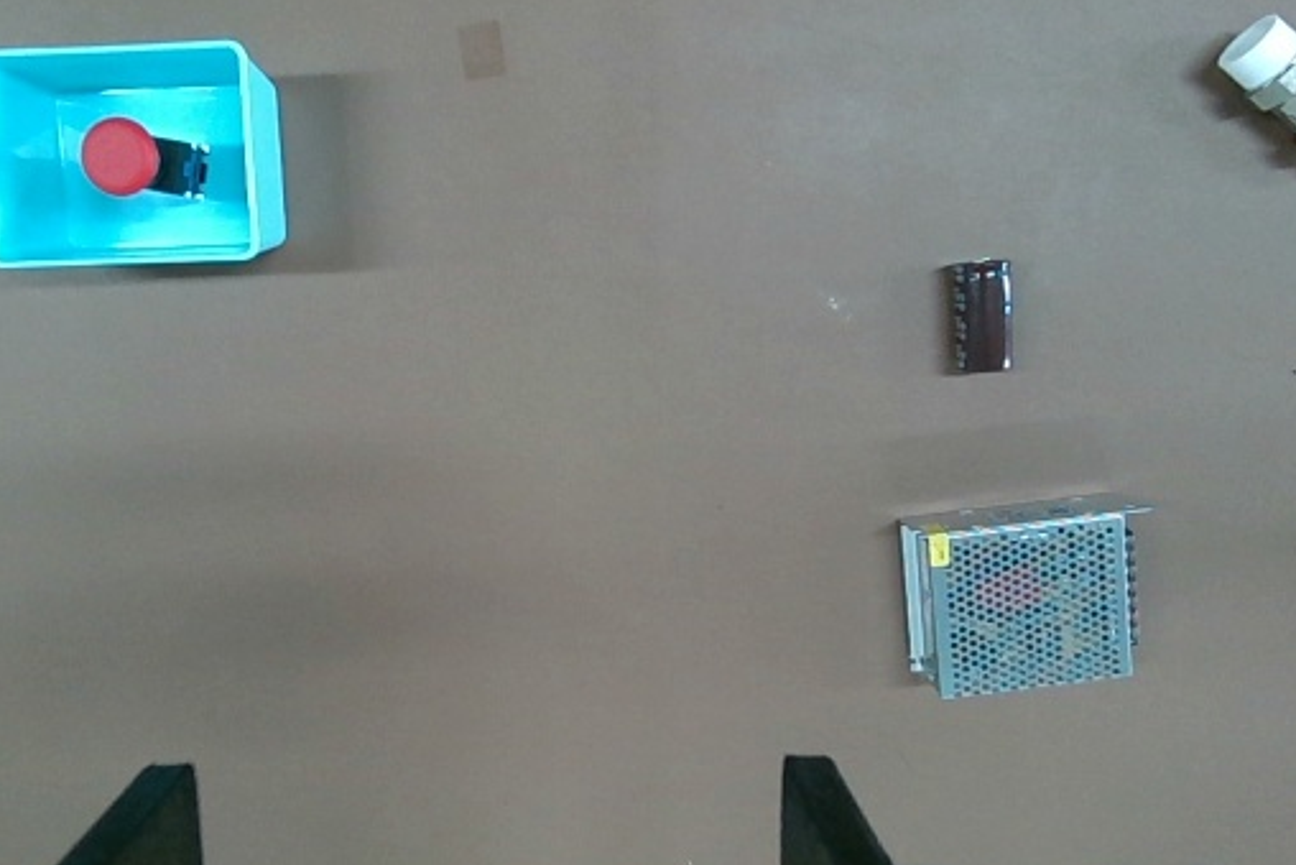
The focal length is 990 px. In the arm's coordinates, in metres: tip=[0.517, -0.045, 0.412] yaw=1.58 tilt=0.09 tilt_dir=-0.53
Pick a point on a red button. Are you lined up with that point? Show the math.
Red button: pixel (118, 149)
Going straight down, the gripper lands at: (574, 396)
Error right in the image ≈ -0.221 m
Error up in the image ≈ 0.140 m
Image right, in the arm's axes = (cos(yaw), sin(yaw)) = (cos(1.58), sin(1.58)) = (-0.009, 1.000)
Image up, in the arm's axes = (-sin(yaw), cos(yaw)) = (-1.000, -0.009)
Move = error right × image right + error up × image up = -0.221 × (-0.009, 1.000) + 0.140 × (-1.000, -0.009) = (-0.138, -0.222) m
New position = tip + move = (0.517, -0.045) + (-0.138, -0.222) = (0.379, -0.267) m
Distance to move = √((-0.138)² + (-0.222)²) = 0.261 m
Lined up (within 0.02 m)? 0.261 ≥ 0.02, so no
